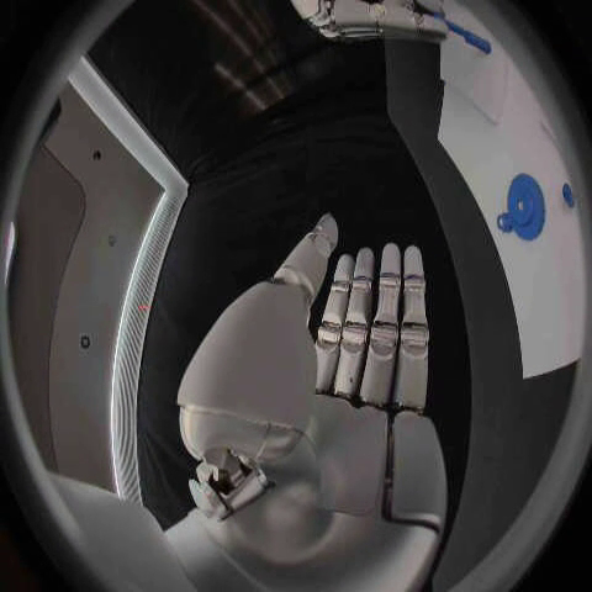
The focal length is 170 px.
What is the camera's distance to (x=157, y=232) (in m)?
1.10

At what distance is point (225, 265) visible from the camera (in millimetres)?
811

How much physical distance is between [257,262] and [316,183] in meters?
0.44

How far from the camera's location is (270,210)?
0.81m

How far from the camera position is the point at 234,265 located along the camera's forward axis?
78.7 cm

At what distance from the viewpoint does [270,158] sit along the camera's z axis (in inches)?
37.59

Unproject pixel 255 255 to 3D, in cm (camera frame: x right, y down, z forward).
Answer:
(-20.0, -15.4, 76.2)

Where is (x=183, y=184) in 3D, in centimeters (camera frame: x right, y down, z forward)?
(-114.6, -89.6, 128.4)

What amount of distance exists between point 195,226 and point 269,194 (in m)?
0.60

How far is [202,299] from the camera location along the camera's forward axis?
802mm

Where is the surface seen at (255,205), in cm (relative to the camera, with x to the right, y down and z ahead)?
(-23.6, -40.7, 86.1)

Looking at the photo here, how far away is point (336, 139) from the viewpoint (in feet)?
2.73

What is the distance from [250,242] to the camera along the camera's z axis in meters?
0.80

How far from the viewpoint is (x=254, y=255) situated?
2.509 ft

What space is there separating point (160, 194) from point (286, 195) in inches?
53.06
